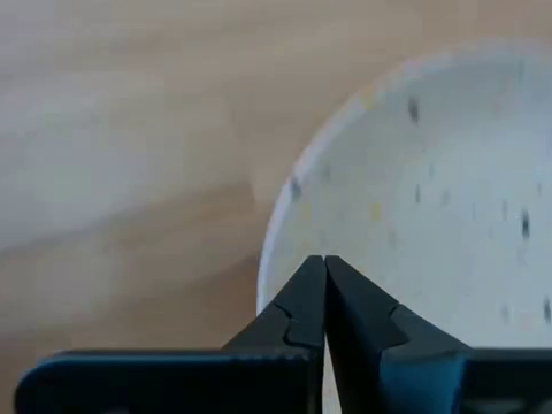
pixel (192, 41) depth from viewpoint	13.5 cm.
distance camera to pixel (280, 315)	6.8 cm.
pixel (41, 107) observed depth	13.3 cm.
